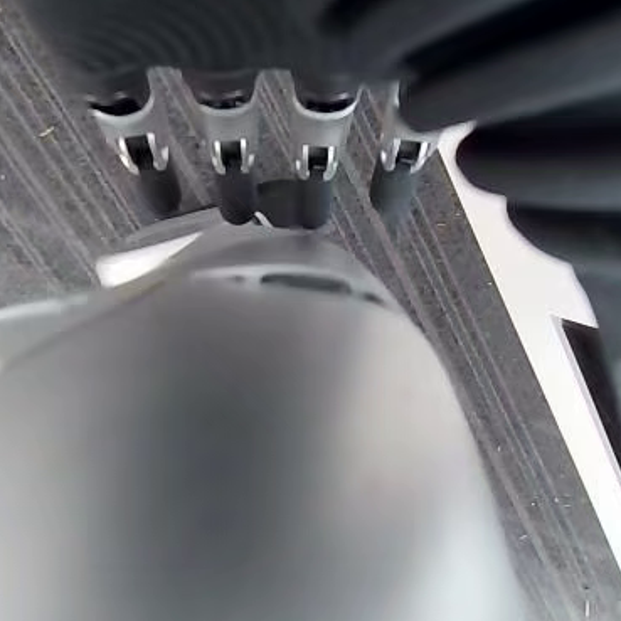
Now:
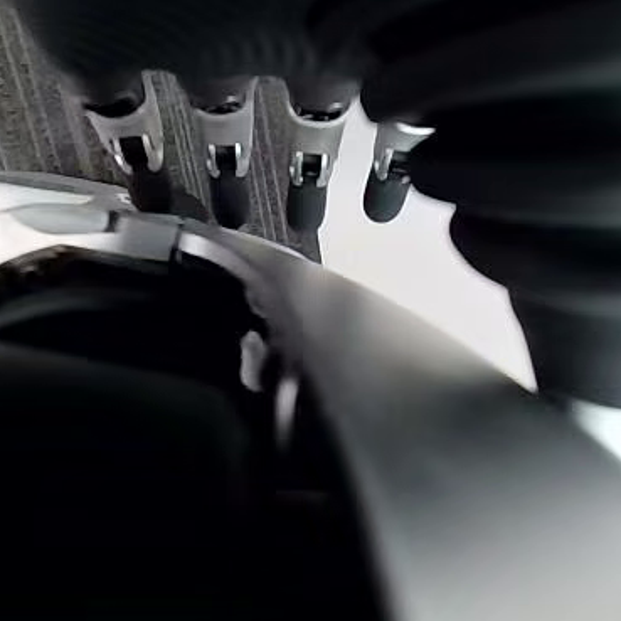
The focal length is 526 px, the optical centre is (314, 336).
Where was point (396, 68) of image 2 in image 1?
on the gripper
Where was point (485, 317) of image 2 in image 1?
out of view
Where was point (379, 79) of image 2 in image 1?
on the gripper
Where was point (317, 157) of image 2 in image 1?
on the gripper
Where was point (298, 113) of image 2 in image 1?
on the gripper
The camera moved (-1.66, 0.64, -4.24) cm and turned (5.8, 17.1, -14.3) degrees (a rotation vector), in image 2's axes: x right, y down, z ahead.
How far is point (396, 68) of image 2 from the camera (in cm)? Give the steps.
In image 1: it moves with the camera, so can't triangulate
Depth: about 6.3 cm
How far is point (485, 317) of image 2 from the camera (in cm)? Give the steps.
In image 1: out of view, so can't triangulate
Depth: about 47.9 cm
